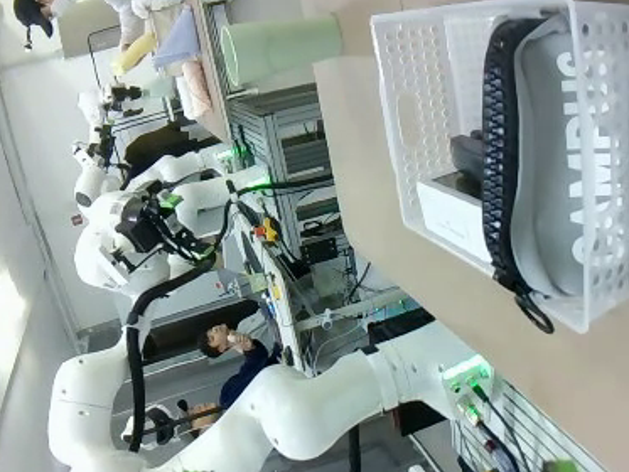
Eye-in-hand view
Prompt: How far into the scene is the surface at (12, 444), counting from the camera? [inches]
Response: 133.4 inches

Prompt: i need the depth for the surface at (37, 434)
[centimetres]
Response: 393.1 centimetres

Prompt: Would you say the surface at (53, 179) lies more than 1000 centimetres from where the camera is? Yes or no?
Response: No

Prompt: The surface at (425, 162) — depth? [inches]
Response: 23.9 inches

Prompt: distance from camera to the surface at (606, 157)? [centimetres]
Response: 35.2 centimetres

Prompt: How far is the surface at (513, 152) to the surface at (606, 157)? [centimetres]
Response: 6.0 centimetres

